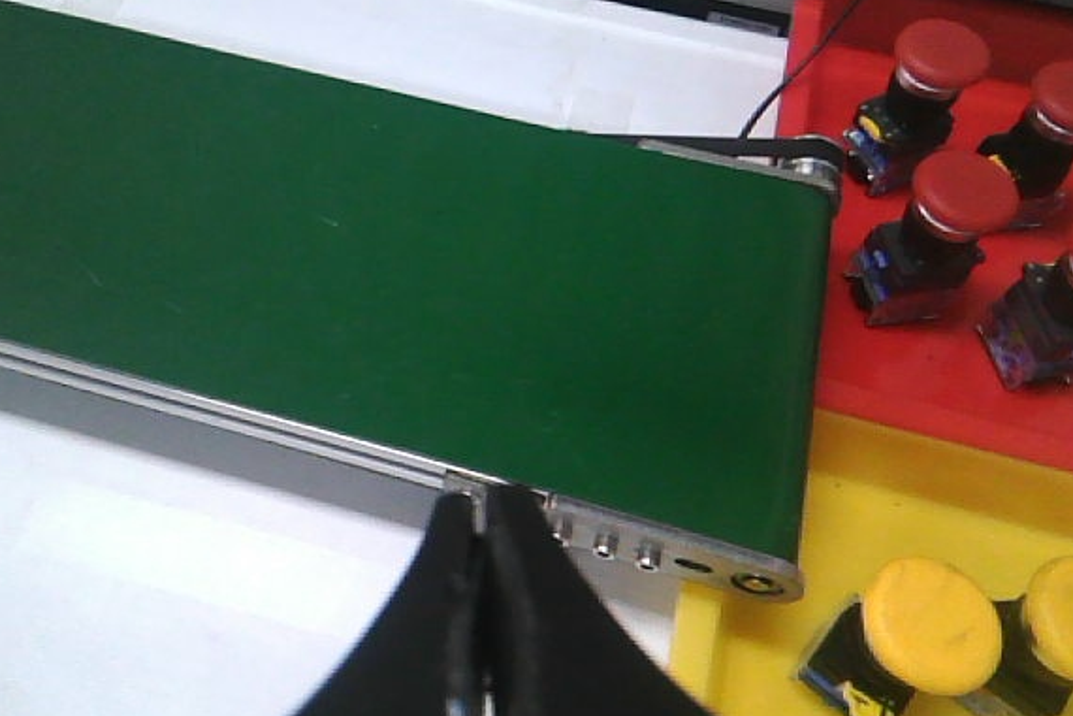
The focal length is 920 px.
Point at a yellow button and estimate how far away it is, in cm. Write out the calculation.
Location: (930, 628)
Edges: (889, 669), (975, 584)
Size in pixels = sqrt((975 - 889)**2 + (669 - 584)**2) = 121 px
Physical size ~ 3.6 cm
Distance from the camera = focal length * physical size / size in pixels = 920 * 3.6 / 121 = 27.4 cm
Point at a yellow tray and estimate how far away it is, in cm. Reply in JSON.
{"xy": [893, 492], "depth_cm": 36.3}
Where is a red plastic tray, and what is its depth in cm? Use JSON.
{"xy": [923, 377], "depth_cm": 39.0}
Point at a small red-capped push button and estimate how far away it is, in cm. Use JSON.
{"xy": [944, 57], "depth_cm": 38.7}
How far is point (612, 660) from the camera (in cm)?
7.5
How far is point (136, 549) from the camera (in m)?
0.347
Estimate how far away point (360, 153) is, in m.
0.360
